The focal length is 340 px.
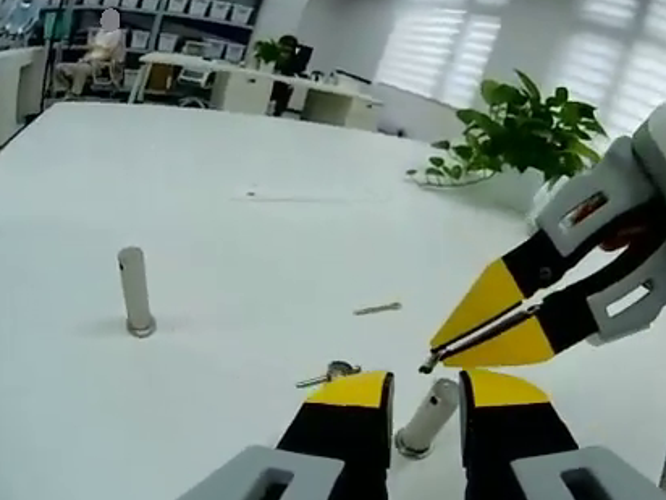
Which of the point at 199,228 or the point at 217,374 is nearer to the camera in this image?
the point at 217,374

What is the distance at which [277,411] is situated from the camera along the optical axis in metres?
0.208

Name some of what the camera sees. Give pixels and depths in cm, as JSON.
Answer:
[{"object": "loose cotter pin", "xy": [375, 306], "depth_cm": 33.3}]

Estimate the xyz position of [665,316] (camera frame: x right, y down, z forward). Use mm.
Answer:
(650, 159, 437)

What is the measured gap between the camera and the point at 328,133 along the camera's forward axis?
1.021m

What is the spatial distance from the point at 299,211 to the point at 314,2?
5461 millimetres

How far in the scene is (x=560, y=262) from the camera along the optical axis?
0.116 m

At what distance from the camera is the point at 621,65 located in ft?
4.914

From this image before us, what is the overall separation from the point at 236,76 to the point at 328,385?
294.6cm

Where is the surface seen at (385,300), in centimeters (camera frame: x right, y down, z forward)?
(5.3, 5.1, 34.4)

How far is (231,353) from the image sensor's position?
0.793ft

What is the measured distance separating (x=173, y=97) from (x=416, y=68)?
10.401ft

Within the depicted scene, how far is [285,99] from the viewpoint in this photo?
3.671 metres

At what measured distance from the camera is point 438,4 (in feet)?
10.038

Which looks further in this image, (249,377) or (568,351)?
(568,351)

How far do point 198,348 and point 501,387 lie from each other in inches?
8.49

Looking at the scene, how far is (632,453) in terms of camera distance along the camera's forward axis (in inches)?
7.00

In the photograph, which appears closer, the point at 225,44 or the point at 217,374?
the point at 217,374
